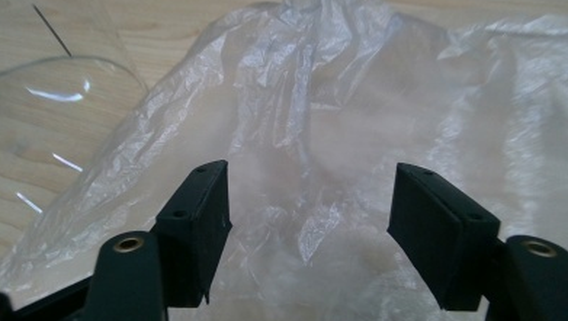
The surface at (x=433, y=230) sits 0.076 m from the camera.
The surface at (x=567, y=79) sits 0.161 m from the camera.
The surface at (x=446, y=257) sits 0.071 m from the camera.
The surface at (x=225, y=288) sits 0.119 m from the camera.
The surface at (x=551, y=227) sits 0.122 m from the camera.
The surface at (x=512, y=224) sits 0.123 m from the camera.
